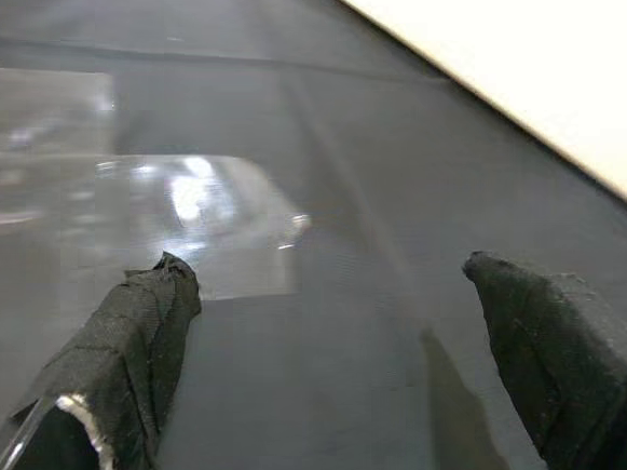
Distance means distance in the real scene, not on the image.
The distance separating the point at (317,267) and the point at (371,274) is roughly 0.018 m.
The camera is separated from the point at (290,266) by 0.135 m.
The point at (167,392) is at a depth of 0.083 m.
